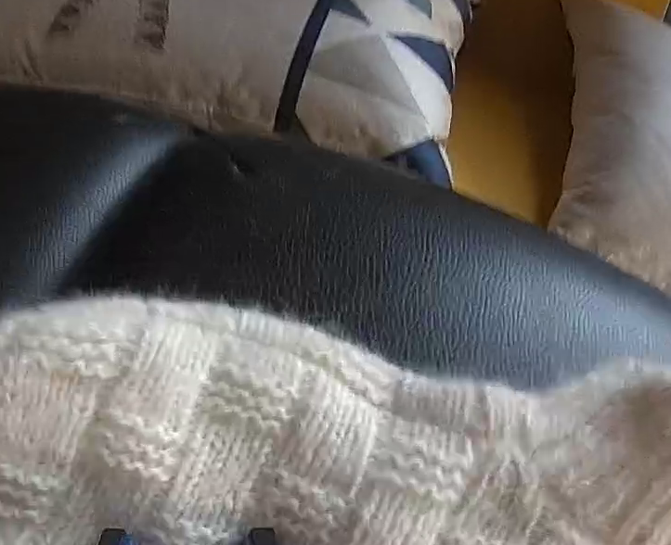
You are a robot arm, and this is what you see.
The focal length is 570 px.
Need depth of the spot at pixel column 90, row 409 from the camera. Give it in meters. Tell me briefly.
Around 0.101 m.

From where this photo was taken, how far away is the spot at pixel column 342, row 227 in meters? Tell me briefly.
0.183 m from the camera.

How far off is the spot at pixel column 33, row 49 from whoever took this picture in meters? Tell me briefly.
I'd estimate 0.409 m.

